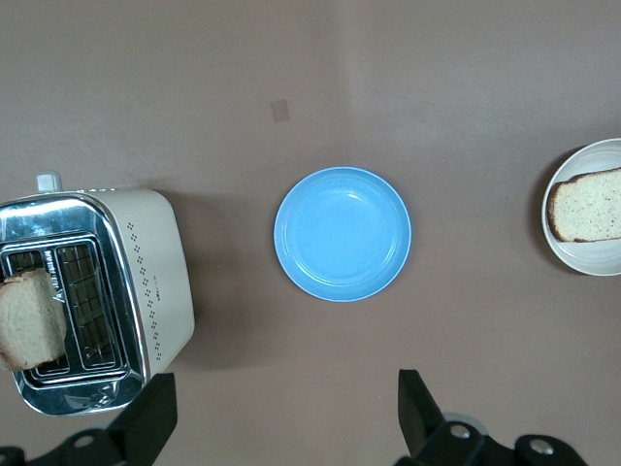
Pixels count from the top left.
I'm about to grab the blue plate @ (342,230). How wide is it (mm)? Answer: 198 mm
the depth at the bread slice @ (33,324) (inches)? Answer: 15.4 in
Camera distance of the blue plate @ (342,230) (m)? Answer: 0.559 m
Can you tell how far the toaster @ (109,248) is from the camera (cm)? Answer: 39.1 cm
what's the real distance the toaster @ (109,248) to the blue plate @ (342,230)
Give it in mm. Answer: 307 mm
